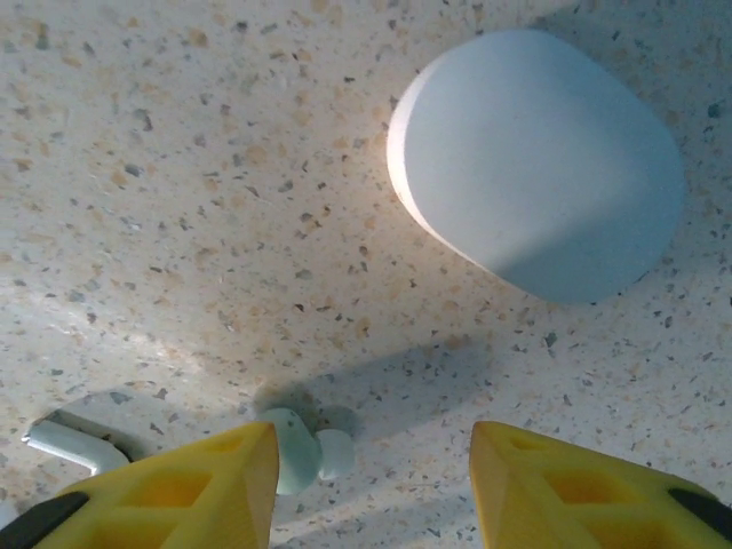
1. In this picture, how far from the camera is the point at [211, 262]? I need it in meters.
0.101 m
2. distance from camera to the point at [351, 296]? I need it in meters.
0.108 m
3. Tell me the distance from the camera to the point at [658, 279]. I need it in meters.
0.119 m
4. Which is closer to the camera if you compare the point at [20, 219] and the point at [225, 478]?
the point at [225, 478]
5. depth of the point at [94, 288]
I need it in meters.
0.099 m
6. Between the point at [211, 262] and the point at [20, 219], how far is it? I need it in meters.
0.039 m
